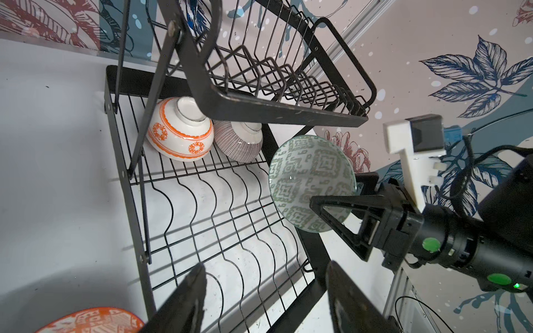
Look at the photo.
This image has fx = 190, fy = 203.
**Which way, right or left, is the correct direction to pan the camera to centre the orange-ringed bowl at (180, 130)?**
Left

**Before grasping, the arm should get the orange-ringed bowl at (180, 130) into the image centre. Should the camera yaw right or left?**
Left

